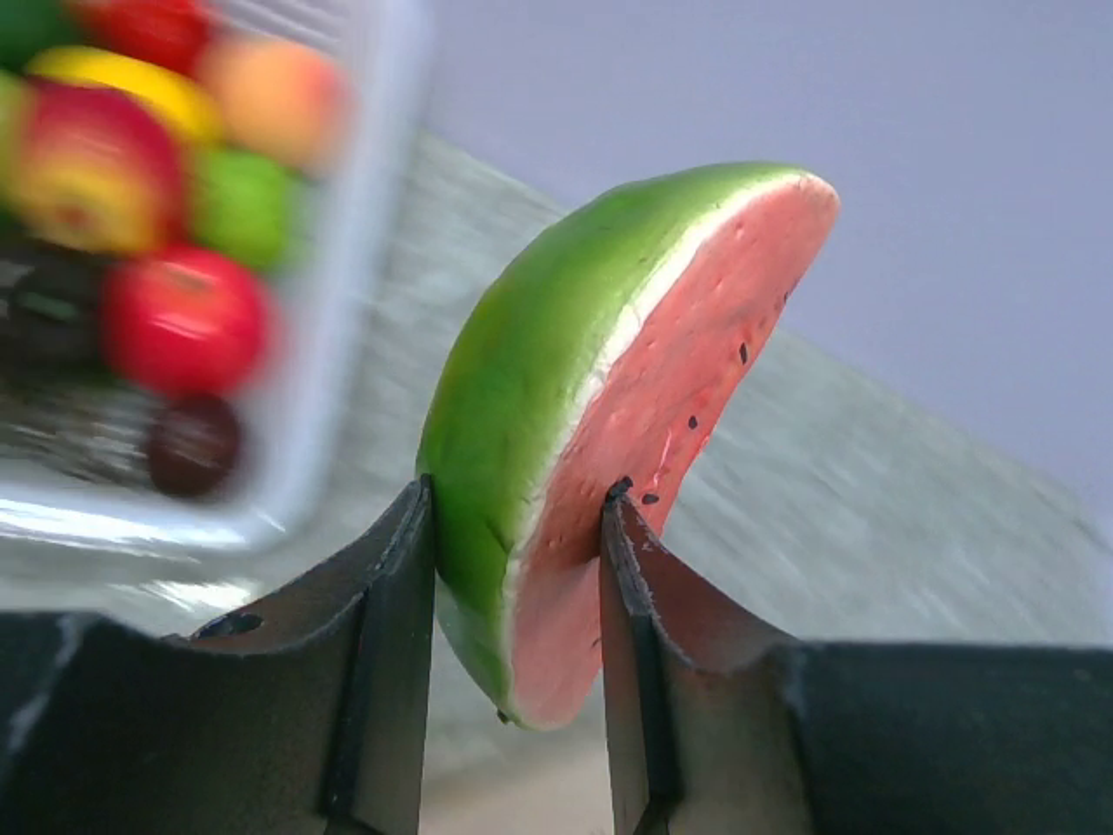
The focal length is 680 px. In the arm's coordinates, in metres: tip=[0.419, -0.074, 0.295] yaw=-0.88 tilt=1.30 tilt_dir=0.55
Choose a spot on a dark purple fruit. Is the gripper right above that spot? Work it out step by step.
Dark purple fruit: at (192, 447)
Going straight down, the gripper lands at: (526, 502)
Offset right in the image ≈ -0.076 m
Offset up in the image ≈ 0.067 m
Image right, in the arm's axes = (cos(yaw), sin(yaw)) = (cos(-0.88), sin(-0.88)) = (0.637, -0.771)
Image up, in the arm's axes = (-sin(yaw), cos(yaw)) = (0.771, 0.637)
Move = offset right · image right + offset up · image up = -0.076 · (0.637, -0.771) + 0.067 · (0.771, 0.637) = (0.003, 0.101) m
New position = tip + move = (0.419, -0.074) + (0.003, 0.101) = (0.422, 0.027) m
Length of the move = √(0.003² + 0.101²) = 0.101 m
Lined up (within 0.02 m)? 0.101 ≥ 0.02, so no
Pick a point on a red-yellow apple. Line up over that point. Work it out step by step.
Red-yellow apple: at (87, 166)
Going straight down, the gripper lands at: (526, 502)
Offset right in the image ≈ -0.137 m
Offset up in the image ≈ 0.168 m
Image right, in the arm's axes = (cos(yaw), sin(yaw)) = (cos(-0.88), sin(-0.88)) = (0.637, -0.771)
Image up, in the arm's axes = (-sin(yaw), cos(yaw)) = (0.771, 0.637)
Move = offset right · image right + offset up · image up = -0.137 · (0.637, -0.771) + 0.168 · (0.771, 0.637) = (0.042, 0.213) m
New position = tip + move = (0.419, -0.074) + (0.042, 0.213) = (0.461, 0.139) m
Length of the move = √(0.042² + 0.213²) = 0.217 m
Lined up before the move (within 0.02 m)? 0.217 ≥ 0.02, so no
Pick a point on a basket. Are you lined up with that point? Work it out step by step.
Basket: at (339, 296)
Going straight down, the gripper lands at: (526, 502)
Offset right in the image ≈ -0.025 m
Offset up in the image ≈ 0.140 m
Image right, in the arm's axes = (cos(yaw), sin(yaw)) = (cos(-0.88), sin(-0.88)) = (0.637, -0.771)
Image up, in the arm's axes = (-sin(yaw), cos(yaw)) = (0.771, 0.637)
Move = offset right · image right + offset up · image up = -0.025 · (0.637, -0.771) + 0.140 · (0.771, 0.637) = (0.092, 0.108) m
New position = tip + move = (0.419, -0.074) + (0.092, 0.108) = (0.511, 0.034) m
Length of the move = √(0.092² + 0.108²) = 0.142 m
Lined up (within 0.02 m)? 0.142 ≥ 0.02, so no
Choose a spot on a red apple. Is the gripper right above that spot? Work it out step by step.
Red apple: at (183, 322)
Going straight down, the gripper lands at: (526, 502)
Offset right in the image ≈ -0.090 m
Offset up in the image ≈ 0.121 m
Image right, in the arm's axes = (cos(yaw), sin(yaw)) = (cos(-0.88), sin(-0.88)) = (0.637, -0.771)
Image up, in the arm's axes = (-sin(yaw), cos(yaw)) = (0.771, 0.637)
Move = offset right · image right + offset up · image up = -0.090 · (0.637, -0.771) + 0.121 · (0.771, 0.637) = (0.036, 0.146) m
New position = tip + move = (0.419, -0.074) + (0.036, 0.146) = (0.455, 0.072) m
Length of the move = √(0.036² + 0.146²) = 0.150 m
Lined up (within 0.02 m)? 0.150 ≥ 0.02, so no
